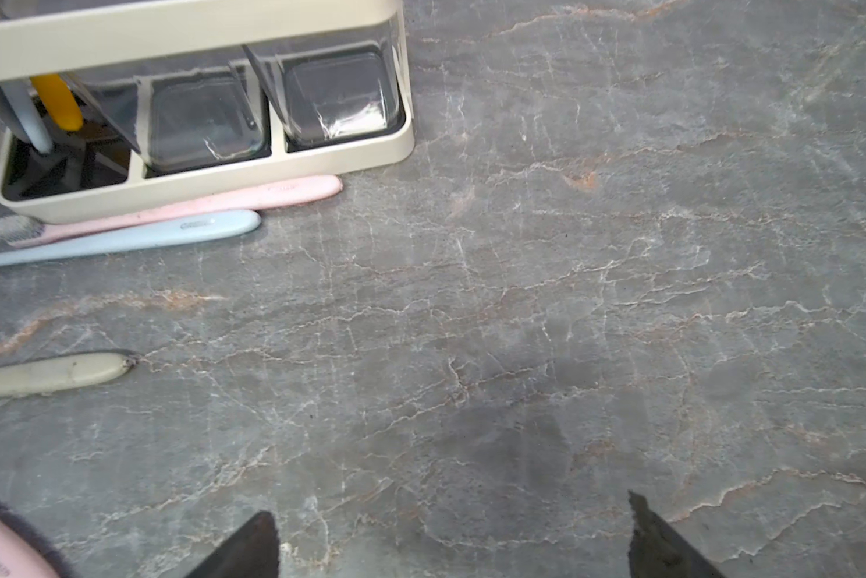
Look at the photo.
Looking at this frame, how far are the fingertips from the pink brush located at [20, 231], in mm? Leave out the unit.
276
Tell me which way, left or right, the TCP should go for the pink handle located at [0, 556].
left
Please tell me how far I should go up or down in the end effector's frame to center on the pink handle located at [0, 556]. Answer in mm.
down: 67
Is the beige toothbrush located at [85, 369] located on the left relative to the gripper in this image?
yes
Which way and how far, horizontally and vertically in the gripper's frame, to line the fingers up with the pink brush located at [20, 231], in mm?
left: 234 and up: 32
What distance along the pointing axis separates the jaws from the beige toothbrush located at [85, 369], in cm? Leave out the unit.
9.4
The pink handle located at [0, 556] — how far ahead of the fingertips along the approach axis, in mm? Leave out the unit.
39
